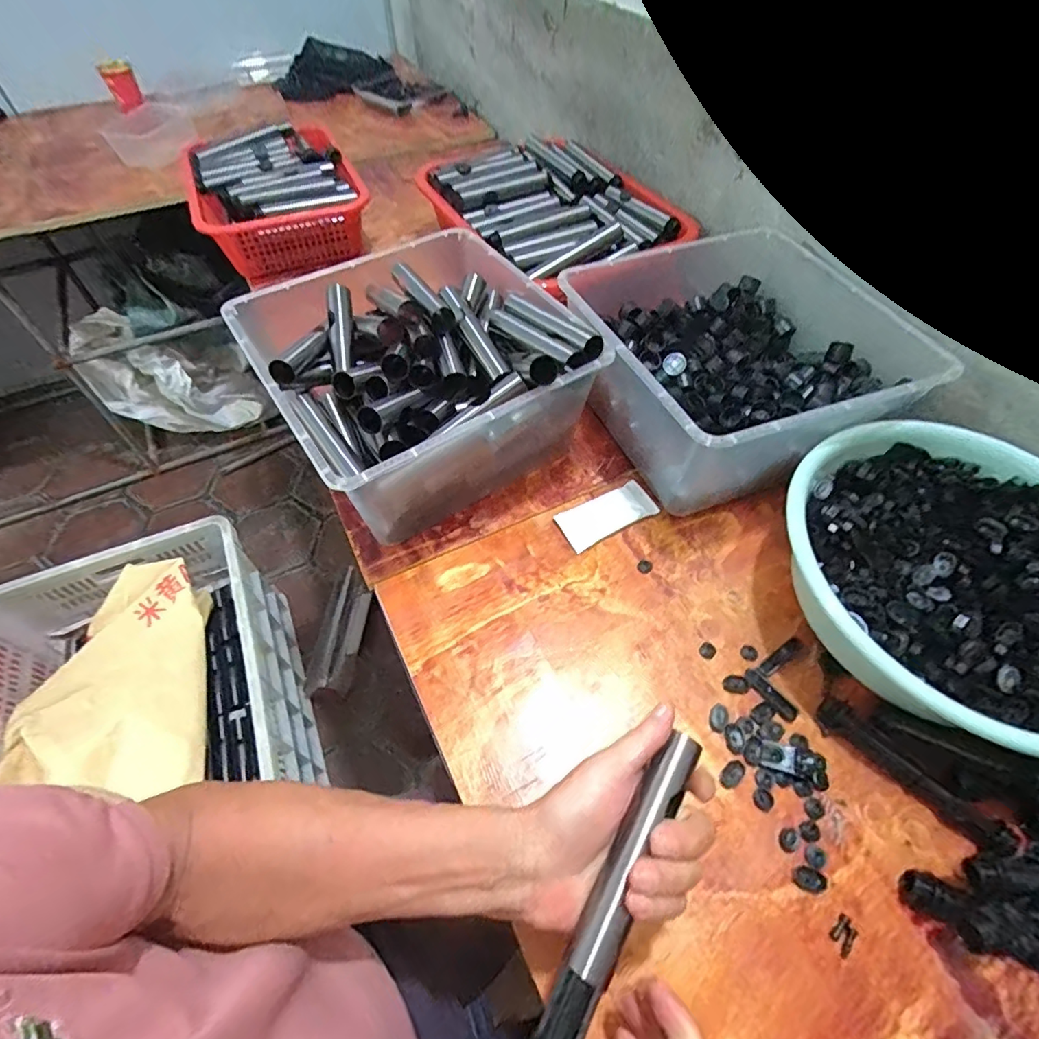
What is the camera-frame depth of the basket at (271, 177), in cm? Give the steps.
Edges: (193, 225), (364, 184)
True span across the line of sight ≈ 28.8 cm
Apparent span = √((364 - 193)² + (225 - 184)²) = 176 px
Focal length ≈ 530 px
Depth = focal length × true span / apparent span = 530 × 28.8 / 176 = 86.7 cm
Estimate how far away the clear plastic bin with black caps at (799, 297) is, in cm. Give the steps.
Edges: (659, 503), (943, 346)
True span across the line of sight ≈ 36.8 cm
Apparent span = √((943 - 659)² + (503 - 346)²) = 325 px
Depth = focal length × true span / apparent span = 530 × 36.8 / 325 = 60.0 cm
